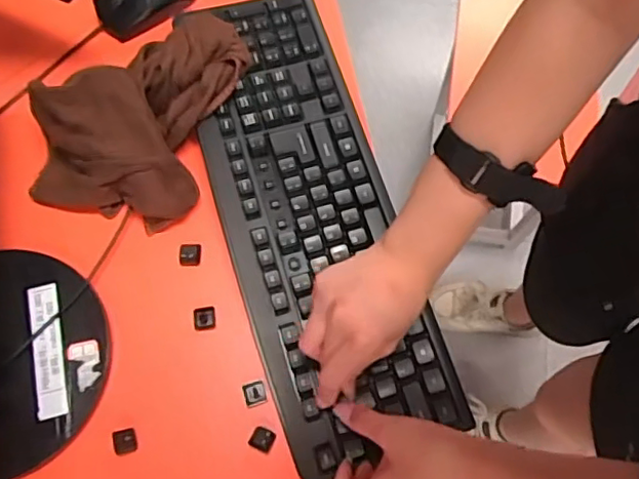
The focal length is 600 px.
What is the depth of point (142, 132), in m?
0.465
